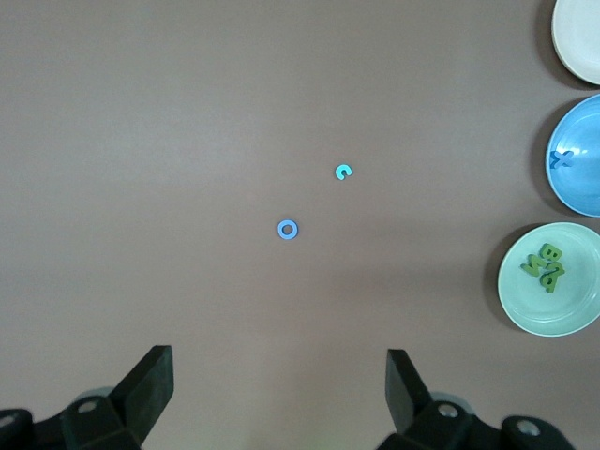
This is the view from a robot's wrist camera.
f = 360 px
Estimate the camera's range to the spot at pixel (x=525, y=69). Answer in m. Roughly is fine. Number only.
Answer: 0.58
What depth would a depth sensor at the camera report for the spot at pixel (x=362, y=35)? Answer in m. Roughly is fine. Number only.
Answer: 0.57
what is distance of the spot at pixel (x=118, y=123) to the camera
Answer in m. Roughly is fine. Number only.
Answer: 0.59
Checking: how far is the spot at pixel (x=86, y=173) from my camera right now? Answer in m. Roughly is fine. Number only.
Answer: 0.60
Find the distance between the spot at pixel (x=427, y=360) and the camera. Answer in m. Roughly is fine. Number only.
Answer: 0.65
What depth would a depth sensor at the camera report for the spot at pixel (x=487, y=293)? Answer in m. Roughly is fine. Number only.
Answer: 0.63
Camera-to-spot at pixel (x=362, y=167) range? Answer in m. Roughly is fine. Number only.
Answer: 0.60
